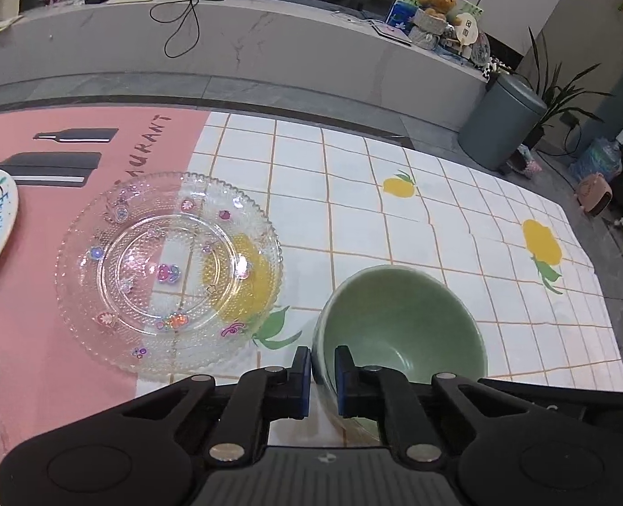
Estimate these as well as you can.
Locate a white lemon-print cloth and estimate the distance from the camera (cm).
x=415, y=227, 28 centimeters
Of the two, the grey bin and the point at x=153, y=170, which is closest to the camera? Tell me briefly.
the point at x=153, y=170
Depth to the point at x=561, y=58, please. Roughly is fine. Tell me briefly.
113 centimeters.
